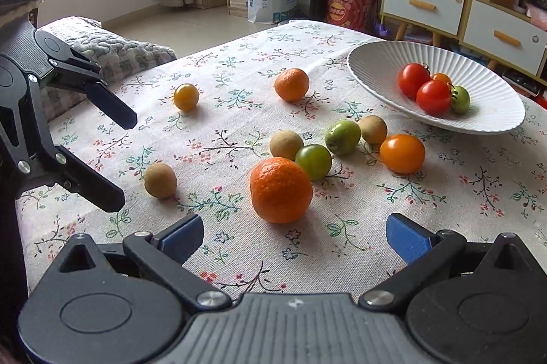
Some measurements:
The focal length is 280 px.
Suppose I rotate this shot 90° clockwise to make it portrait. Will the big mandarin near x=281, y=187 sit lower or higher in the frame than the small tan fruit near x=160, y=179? lower
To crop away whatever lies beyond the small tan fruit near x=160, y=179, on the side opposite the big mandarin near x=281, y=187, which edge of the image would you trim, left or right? left
